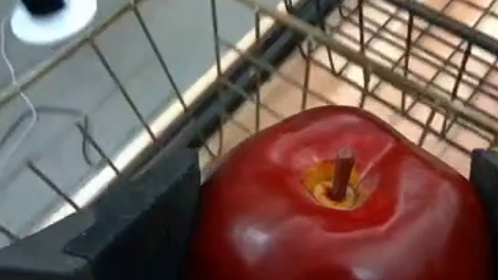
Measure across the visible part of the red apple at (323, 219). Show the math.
Actual size: about 6.0 cm
Edge pixels: (198, 219), (486, 219)
Size in the image = 486 - 198 = 288 px
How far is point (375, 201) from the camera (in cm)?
8.7
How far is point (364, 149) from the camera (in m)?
0.10
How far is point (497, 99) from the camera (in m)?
0.29
